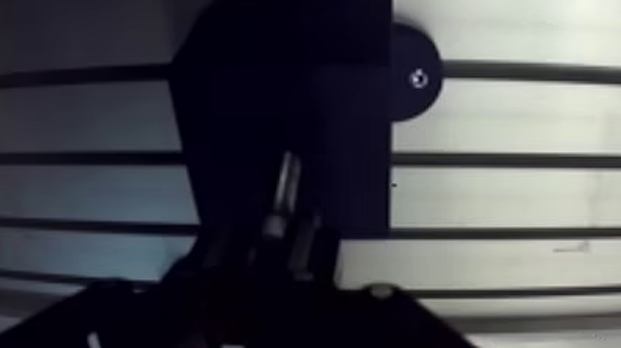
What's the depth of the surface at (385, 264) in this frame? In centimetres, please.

33.6 centimeters

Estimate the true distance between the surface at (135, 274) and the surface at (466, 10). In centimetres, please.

25.4 centimeters

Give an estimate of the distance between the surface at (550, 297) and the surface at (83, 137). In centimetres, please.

28.9 centimeters

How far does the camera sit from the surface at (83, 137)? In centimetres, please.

30.1 centimeters

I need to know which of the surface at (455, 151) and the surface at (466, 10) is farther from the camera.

the surface at (455, 151)

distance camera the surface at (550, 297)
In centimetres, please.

34.2 centimeters

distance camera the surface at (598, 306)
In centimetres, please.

34.6 centimeters

